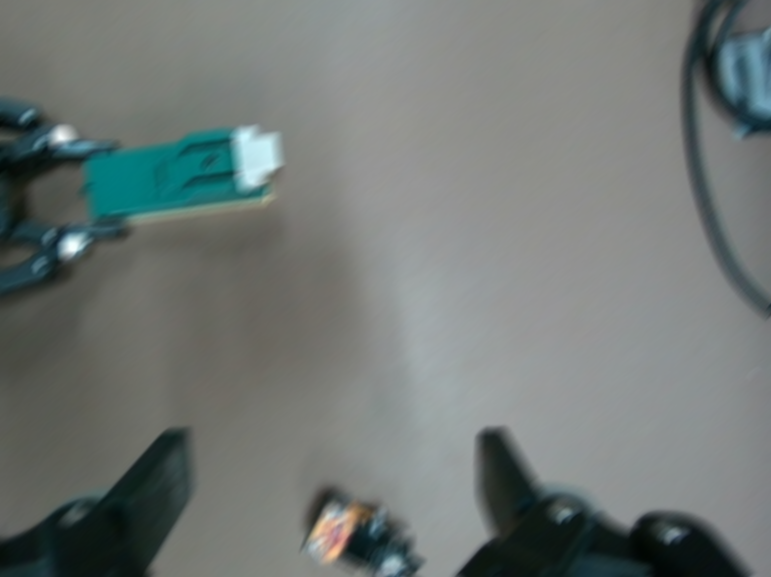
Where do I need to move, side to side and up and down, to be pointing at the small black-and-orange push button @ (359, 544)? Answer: right: 9 millimeters and down: 138 millimeters
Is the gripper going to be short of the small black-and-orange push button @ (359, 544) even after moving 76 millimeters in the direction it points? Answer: yep
